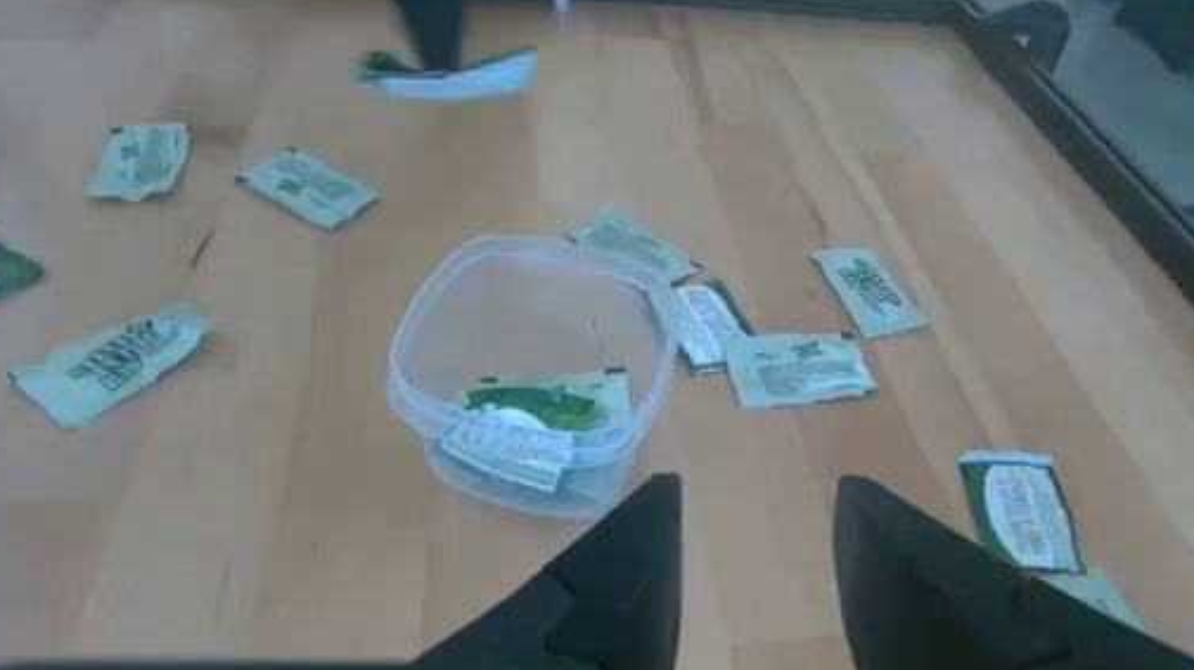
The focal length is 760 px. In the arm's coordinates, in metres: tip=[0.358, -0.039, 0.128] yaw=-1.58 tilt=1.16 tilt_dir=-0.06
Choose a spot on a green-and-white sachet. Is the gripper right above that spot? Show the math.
Green-and-white sachet: at (1012, 491)
Going straight down, the gripper lands: below the picture
Gap right in the picture ≈ 0.132 m
Gap up in the picture ≈ 0.121 m
Picture right, in the arm's axes = (cos(yaw), sin(yaw)) = (cos(-1.58), sin(-1.58)) = (-0.009, -1.000)
Picture up, in the arm's axes = (-sin(yaw), cos(yaw)) = (1.000, -0.009)
Move = gap right × picture right + gap up × picture up = 0.132 × (-0.009, -1.000) + 0.121 × (1.000, -0.009) = (0.120, -0.133) m
Goal = tip + move = (0.358, -0.039) + (0.120, -0.133) = (0.478, -0.172) m
Length of the move = √(0.120² + (-0.133)²) = 0.179 m
Lined up (within 0.02 m)? 0.179 ≥ 0.02, so no
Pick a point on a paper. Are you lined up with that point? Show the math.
Paper: at (103, 368)
Going straight down, the gripper lands: below the picture
Gap right in the picture ≈ -0.210 m
Gap up in the picture ≈ 0.137 m
Picture right, in the arm's axes = (cos(yaw), sin(yaw)) = (cos(-1.58), sin(-1.58)) = (-0.009, -1.000)
Picture up, in the arm's axes = (-sin(yaw), cos(yaw)) = (1.000, -0.009)
Move = gap right × picture right + gap up × picture up = -0.210 × (-0.009, -1.000) + 0.137 × (1.000, -0.009) = (0.139, 0.209) m
Goal = tip + move = (0.358, -0.039) + (0.139, 0.209) = (0.497, 0.170) m
Length of the move = √(0.139² + 0.209²) = 0.251 m
Lined up (within 0.02 m)? 0.251 ≥ 0.02, so no
